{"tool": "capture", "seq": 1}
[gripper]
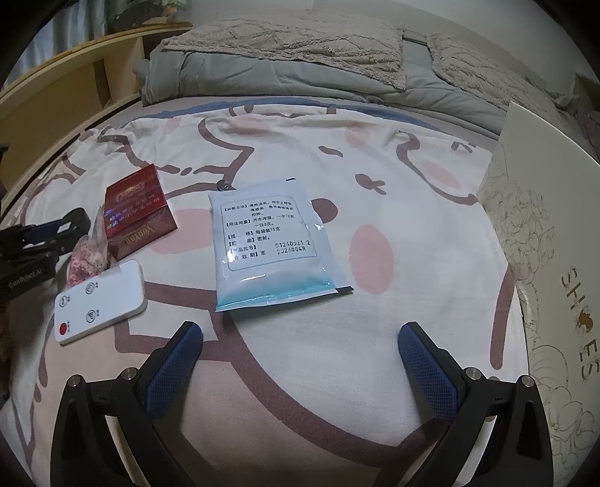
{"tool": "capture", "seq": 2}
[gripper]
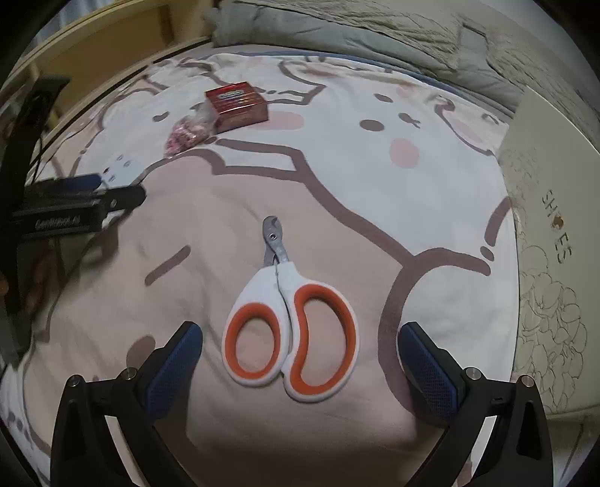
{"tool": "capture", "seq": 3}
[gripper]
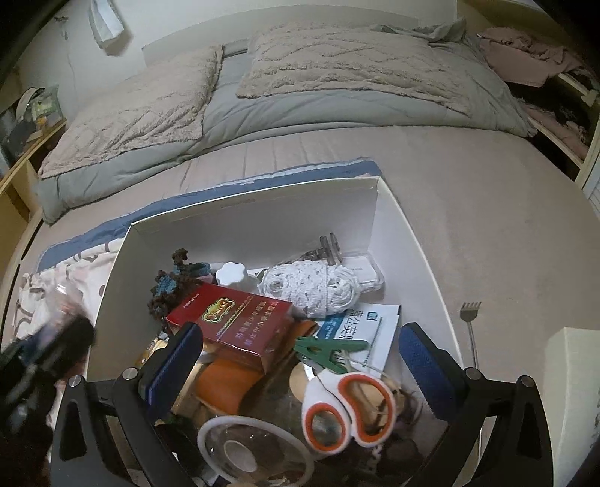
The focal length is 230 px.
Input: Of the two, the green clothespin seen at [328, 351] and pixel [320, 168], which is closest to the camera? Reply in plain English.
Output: Between the green clothespin seen at [328, 351] and pixel [320, 168], the one closer to the camera is the green clothespin seen at [328, 351].
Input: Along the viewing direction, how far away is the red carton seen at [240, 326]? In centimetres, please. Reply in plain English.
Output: The distance from the camera to the red carton seen at [240, 326] is 15.0 cm.
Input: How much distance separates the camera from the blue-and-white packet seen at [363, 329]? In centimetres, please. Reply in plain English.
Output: The depth of the blue-and-white packet seen at [363, 329] is 17.1 cm.
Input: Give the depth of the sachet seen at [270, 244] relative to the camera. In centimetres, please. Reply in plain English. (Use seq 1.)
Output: The sachet seen at [270, 244] has a depth from the camera of 12.3 cm.
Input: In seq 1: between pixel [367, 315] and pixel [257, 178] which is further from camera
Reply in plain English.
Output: Looking at pixel [367, 315] and pixel [257, 178], the one further back is pixel [257, 178].
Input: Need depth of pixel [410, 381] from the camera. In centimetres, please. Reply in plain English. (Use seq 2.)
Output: The range from the camera to pixel [410, 381] is 8.7 cm.
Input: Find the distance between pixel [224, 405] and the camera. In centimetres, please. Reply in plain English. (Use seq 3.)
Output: The camera is separated from pixel [224, 405] by 12.0 cm.
